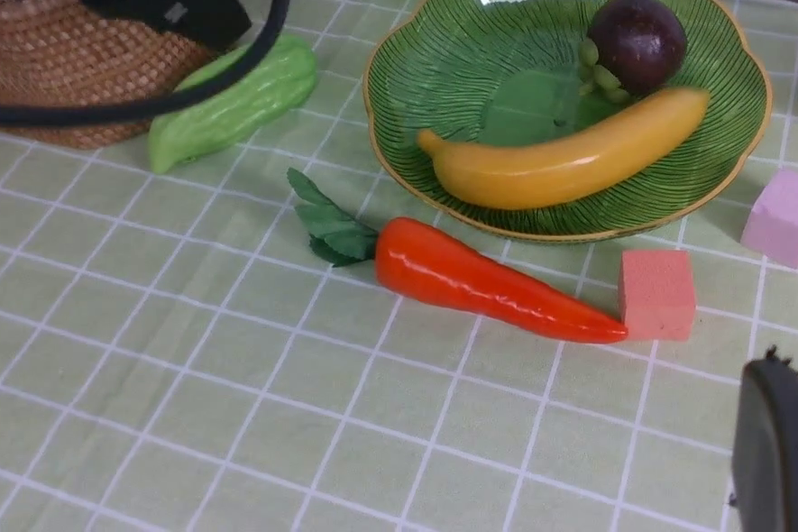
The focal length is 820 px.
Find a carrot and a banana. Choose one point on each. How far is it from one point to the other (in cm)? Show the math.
Carrot: pixel (432, 269), depth ≈ 44.6 cm
Banana: pixel (532, 177), depth ≈ 46.7 cm
Gap in the image plane ≈ 7.6 cm
Depth gap = 46.7 - 44.6 = 2.1 cm
Total distance = √(gap in the image plane² + depth gap²) = √(7.6² + 2.1²) = 7.9 cm
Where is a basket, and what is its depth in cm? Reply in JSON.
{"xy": [4, 43], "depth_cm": 47.8}
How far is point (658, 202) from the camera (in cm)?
49.5
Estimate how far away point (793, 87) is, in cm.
55.5
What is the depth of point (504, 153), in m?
0.47
